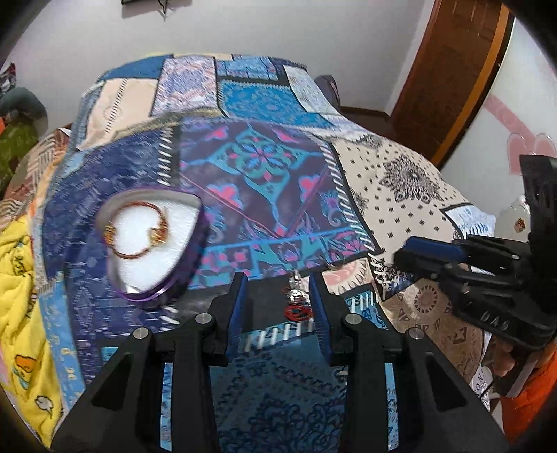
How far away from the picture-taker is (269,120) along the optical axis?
43.0 centimetres

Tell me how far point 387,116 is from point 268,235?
7.588 feet

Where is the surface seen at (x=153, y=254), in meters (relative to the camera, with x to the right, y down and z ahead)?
(-0.094, 0.023, 0.140)

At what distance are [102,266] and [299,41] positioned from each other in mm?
1601

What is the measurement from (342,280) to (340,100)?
74.55 inches

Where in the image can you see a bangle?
(137, 231)

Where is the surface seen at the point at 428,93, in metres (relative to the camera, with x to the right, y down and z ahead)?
(1.288, -1.127, 1.245)

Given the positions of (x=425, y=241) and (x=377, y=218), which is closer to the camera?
(x=425, y=241)

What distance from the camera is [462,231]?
18.5 cm

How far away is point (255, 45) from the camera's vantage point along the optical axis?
3.303ft

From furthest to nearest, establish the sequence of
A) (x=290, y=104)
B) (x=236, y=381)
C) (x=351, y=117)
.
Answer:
(x=351, y=117), (x=290, y=104), (x=236, y=381)

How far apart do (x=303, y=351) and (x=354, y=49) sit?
1.883m

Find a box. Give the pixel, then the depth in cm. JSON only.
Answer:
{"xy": [153, 244], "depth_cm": 14.4}

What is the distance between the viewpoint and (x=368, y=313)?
0.546ft

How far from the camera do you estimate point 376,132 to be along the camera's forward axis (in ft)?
5.416

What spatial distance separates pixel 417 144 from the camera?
152.2 centimetres

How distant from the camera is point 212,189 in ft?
0.682

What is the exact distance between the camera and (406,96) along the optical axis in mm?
1497

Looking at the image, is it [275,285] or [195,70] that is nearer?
[275,285]

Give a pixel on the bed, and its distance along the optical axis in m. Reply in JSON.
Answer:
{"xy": [400, 181], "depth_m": 0.257}
